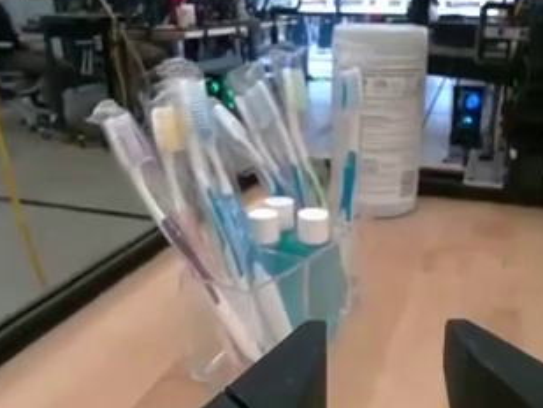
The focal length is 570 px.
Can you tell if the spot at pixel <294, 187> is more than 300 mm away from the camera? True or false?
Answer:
True
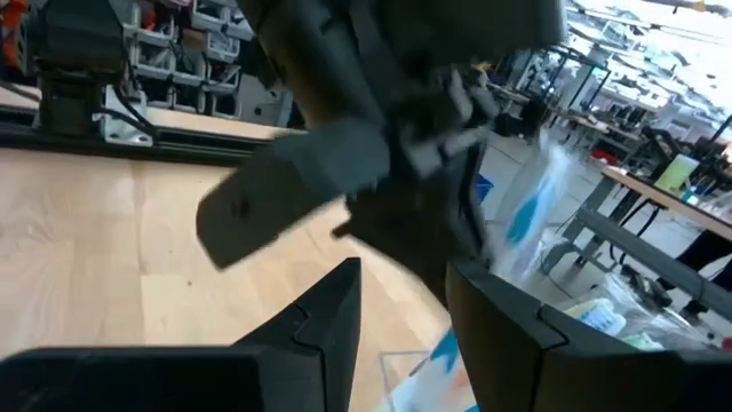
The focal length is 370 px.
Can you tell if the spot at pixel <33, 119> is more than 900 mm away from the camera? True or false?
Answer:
False
